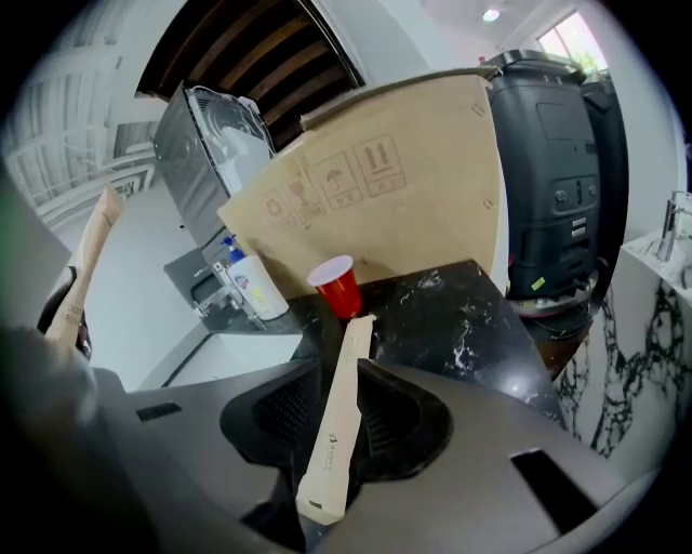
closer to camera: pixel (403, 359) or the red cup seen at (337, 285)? Pixel (403, 359), by the look of it.
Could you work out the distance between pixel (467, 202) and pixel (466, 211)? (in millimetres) roughly 13 mm
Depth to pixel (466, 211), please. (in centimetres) Depth: 19.1 cm.
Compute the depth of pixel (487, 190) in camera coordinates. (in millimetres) 166 mm from the camera.
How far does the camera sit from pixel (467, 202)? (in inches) Depth: 7.2 in.
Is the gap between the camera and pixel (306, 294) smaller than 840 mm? Yes
